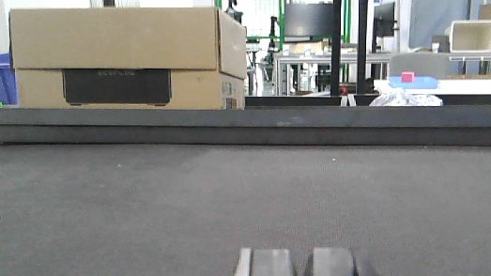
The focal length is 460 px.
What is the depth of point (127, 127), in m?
1.01
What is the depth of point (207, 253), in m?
0.53
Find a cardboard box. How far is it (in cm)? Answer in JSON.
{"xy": [178, 58], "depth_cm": 99.0}
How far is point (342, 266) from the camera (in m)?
0.10
